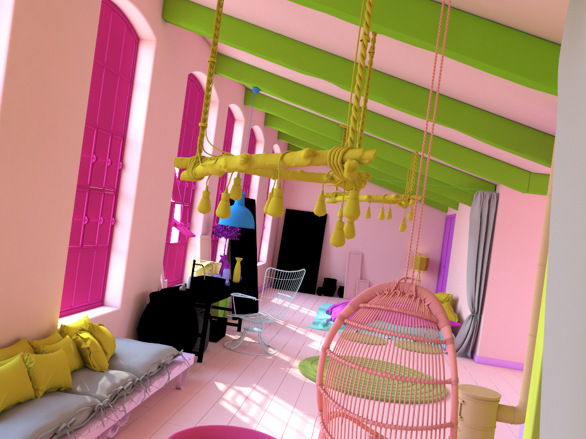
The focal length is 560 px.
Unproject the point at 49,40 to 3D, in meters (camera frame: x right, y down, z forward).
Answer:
(-1.78, -1.31, 4.10)

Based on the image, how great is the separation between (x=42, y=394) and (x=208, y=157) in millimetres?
2036

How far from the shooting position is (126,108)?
5948 mm

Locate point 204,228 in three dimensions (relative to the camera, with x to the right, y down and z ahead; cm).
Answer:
(-136, 14, 865)

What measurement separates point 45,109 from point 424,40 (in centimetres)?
276

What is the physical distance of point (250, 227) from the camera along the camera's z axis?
25.8ft

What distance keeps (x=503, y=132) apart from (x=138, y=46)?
153 inches

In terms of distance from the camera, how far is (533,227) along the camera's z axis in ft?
29.6

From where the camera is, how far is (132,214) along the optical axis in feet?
19.6

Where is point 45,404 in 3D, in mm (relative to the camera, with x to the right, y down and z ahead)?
(-1586, 1186, 3583)

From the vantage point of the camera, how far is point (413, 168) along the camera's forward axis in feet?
28.6

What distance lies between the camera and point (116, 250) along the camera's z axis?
598cm

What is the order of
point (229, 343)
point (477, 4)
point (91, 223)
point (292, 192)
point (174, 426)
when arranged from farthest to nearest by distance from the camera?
point (292, 192) → point (229, 343) → point (91, 223) → point (174, 426) → point (477, 4)

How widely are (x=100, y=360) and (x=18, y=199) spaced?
1.41m

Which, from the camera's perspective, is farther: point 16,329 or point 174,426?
point 174,426

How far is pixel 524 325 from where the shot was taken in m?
9.02

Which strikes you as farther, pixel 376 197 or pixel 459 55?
pixel 376 197

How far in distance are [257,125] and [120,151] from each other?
5.72 metres

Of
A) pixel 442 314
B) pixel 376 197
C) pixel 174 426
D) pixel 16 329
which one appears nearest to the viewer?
pixel 442 314

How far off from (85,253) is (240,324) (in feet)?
12.9

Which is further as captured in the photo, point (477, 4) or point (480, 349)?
point (480, 349)

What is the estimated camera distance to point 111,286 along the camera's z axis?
5.98m

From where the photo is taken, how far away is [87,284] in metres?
5.61
